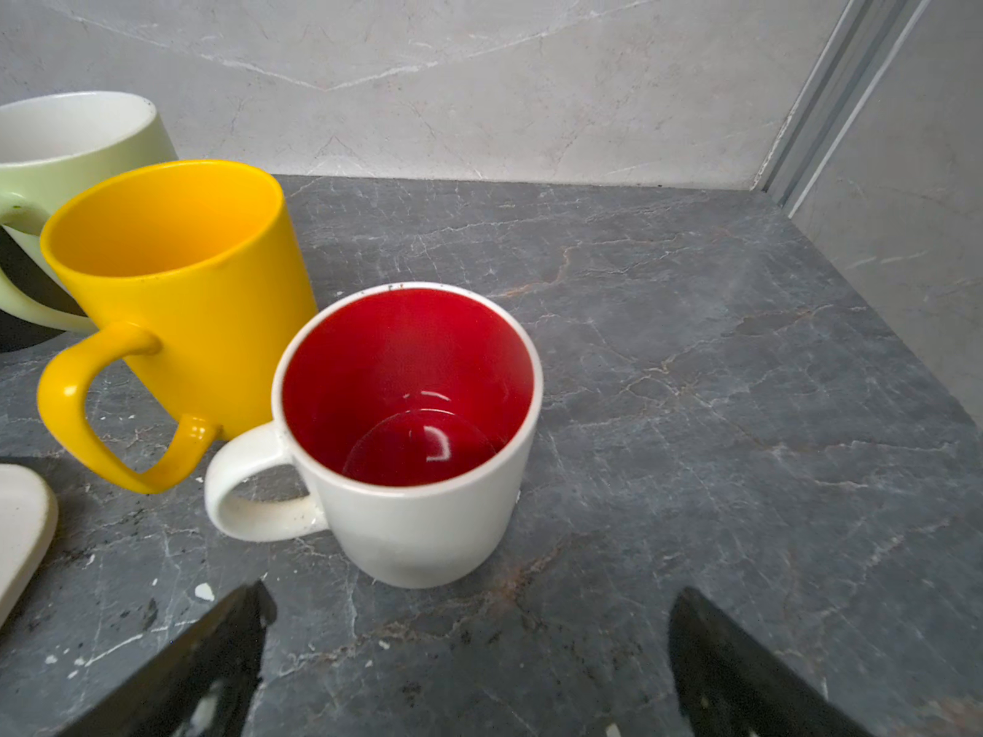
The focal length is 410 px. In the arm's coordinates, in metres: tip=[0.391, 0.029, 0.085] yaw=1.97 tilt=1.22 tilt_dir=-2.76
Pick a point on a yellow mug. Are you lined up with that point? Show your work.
Yellow mug: pixel (171, 252)
Where the gripper would land, going straight down: (455, 671)
Offset right in the image ≈ -0.132 m
Offset up in the image ≈ 0.139 m
Image right, in the arm's axes = (cos(yaw), sin(yaw)) = (cos(1.97), sin(1.97)) = (-0.389, 0.921)
Image up, in the arm's axes = (-sin(yaw), cos(yaw)) = (-0.921, -0.389)
Move = offset right * image right + offset up * image up = -0.132 * (-0.389, 0.921) + 0.139 * (-0.921, -0.389) = (-0.077, -0.176) m
New position = tip + move = (0.391, 0.029) + (-0.077, -0.176) = (0.314, -0.147) m
Length of the move = sqrt((-0.077)^2 + (-0.176)^2) = 0.192 m
Lined up (within 0.02 m)? 0.192 >= 0.02, so no
